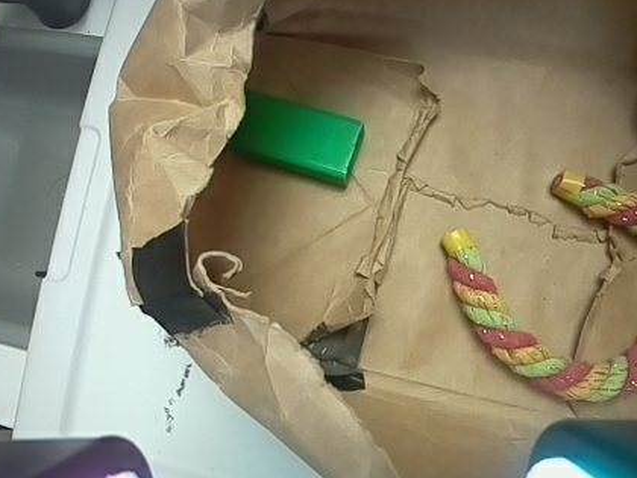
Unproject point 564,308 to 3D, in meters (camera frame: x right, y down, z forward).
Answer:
(0.118, 0.033, 0.233)

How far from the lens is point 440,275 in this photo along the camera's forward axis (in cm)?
24.0

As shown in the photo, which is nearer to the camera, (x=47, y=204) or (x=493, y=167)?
(x=493, y=167)

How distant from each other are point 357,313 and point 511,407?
0.088 m

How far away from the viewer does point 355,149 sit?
239 millimetres

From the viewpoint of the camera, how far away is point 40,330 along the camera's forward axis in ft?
0.846

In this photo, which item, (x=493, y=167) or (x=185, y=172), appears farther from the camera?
(x=493, y=167)

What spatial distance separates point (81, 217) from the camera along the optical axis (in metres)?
0.264

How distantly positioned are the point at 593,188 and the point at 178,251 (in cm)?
19.2

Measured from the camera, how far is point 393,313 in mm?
239

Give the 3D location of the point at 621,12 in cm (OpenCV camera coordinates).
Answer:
(13.4, -10.1, 22.0)

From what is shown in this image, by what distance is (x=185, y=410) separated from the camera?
245 mm

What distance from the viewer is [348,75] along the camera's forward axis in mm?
253

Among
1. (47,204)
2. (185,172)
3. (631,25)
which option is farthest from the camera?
(47,204)

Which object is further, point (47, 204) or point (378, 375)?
point (47, 204)

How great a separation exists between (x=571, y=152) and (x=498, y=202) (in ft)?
0.142

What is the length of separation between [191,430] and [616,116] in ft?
0.855

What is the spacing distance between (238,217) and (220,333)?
128mm

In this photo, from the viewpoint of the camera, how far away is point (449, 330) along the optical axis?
23.6 centimetres

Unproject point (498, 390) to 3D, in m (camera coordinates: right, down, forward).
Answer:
(0.085, 0.071, 0.229)

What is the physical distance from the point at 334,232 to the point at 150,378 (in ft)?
0.390

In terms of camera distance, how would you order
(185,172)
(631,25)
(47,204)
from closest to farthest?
(185,172) < (631,25) < (47,204)

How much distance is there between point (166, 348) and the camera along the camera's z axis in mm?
251
